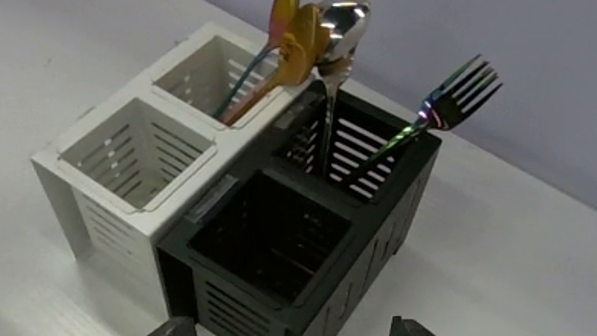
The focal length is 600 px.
If this photo were mirrored by mistake, on which side of the silver spoon at <344, 16> would the dark fork at <472, 84> appear, right or left?
[1] left
[2] right
1
If the dark fork at <472, 84> were nudged slightly to the left from the camera's view, would the dark fork at <472, 84> and the silver spoon at <344, 16> end up further apart or closer together?
[1] closer together
[2] further apart
1
Cropping away the upper part of the picture bit by bit, which of the dark fork at <472, 84> or the silver spoon at <344, 16> is the last to remain?
[1] the silver spoon
[2] the dark fork
2
If a banner gradually covered the image from the bottom up, which of the silver spoon at <344, 16> or the dark fork at <472, 84> would be hidden first?
[1] the dark fork
[2] the silver spoon
1
